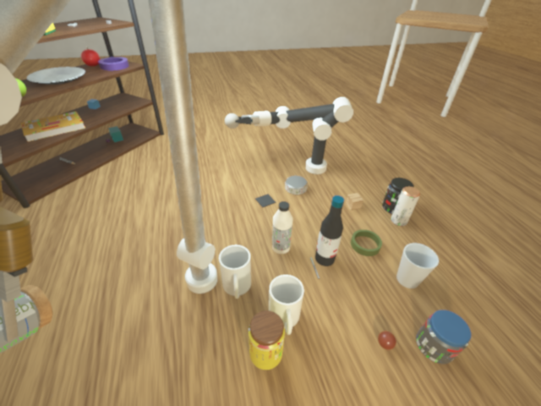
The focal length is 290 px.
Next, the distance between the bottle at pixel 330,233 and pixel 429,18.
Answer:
around 1512mm
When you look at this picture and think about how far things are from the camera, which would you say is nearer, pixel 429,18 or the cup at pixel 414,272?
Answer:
the cup at pixel 414,272
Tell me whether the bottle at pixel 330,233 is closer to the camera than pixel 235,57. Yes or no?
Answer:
yes
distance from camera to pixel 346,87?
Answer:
around 2051mm
